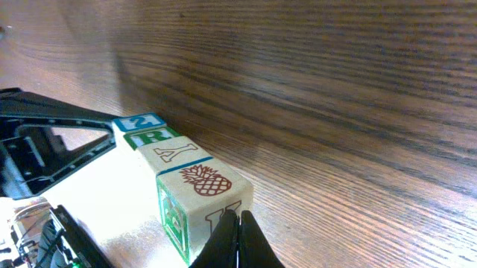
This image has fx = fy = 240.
[INFO] lateral gap from the gripper to the green-faced block @ (138, 138): left by 58 mm
[INFO] in-hand camera vertical offset from the gripper's centerline to the green-faced block @ (138, 138): up by 9 mm
[INFO] the green-faced block @ (138, 138) along-axis offset from the jaw tips: 55 mm
